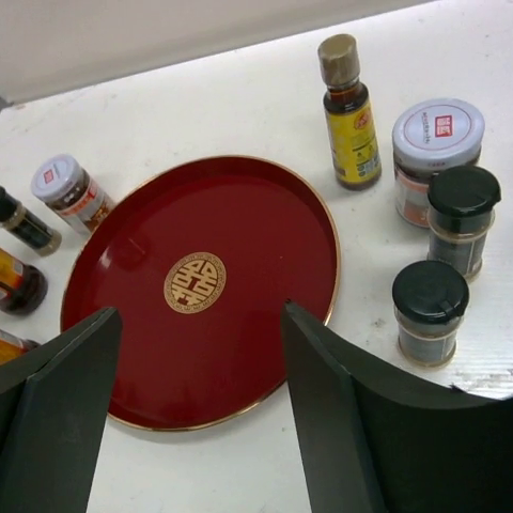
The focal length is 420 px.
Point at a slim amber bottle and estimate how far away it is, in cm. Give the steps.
Location: (348, 111)
Opposite edges: (326, 115), (370, 107)
Size in pixels = sqrt((370 - 326)**2 + (115 - 107)**2) = 45 px
Physical size ~ 3.6 cm
Distance = focal length * physical size / size in pixels = 420 * 3.6 / 45 = 33.6 cm
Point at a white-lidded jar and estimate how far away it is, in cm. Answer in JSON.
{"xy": [436, 150], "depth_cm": 29.9}
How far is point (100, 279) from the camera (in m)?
0.493
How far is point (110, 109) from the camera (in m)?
0.678
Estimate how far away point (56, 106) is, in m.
0.758
